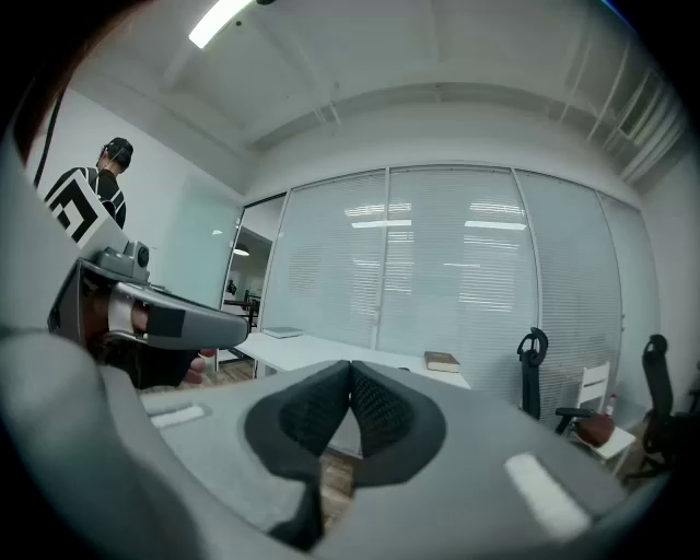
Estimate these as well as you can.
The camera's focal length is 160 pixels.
Q1. What's the z-distance of the point at (289, 302) from the camera (meters)? No need to be exact.
A1. 1.4 meters

Q2. I'm checking: the point at (375, 333) further than 0.56 meters from the camera? Answer yes or no.
A2. Yes

Q3. Depth to the point at (254, 182), please. [meters] No need to be exact.
A3. 2.1 meters

